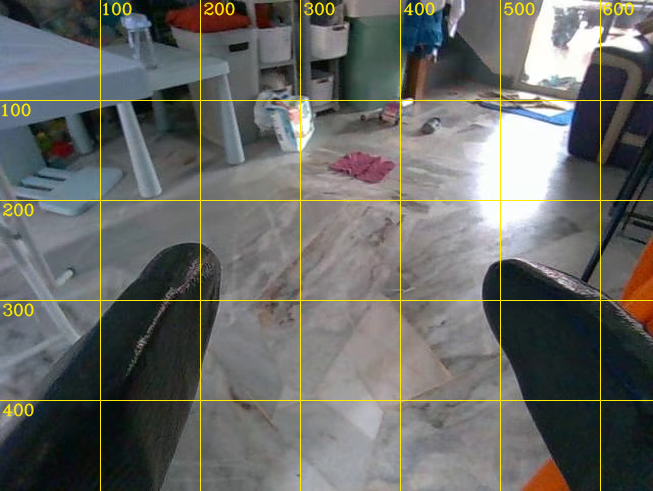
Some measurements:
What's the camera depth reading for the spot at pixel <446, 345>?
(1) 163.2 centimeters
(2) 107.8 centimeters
2
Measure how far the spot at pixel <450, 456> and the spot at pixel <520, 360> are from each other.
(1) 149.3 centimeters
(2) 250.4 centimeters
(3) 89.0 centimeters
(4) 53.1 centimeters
3
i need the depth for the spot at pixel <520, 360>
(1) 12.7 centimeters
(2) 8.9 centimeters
2
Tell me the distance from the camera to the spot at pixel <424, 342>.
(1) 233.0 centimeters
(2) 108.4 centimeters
2
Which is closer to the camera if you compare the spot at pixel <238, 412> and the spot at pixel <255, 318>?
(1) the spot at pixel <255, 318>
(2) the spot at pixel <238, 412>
2
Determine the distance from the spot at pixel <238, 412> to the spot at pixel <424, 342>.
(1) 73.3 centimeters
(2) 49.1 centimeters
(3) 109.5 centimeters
2
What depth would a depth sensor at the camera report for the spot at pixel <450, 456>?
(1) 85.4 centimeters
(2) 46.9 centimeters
1
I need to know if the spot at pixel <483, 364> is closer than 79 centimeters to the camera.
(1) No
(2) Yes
1
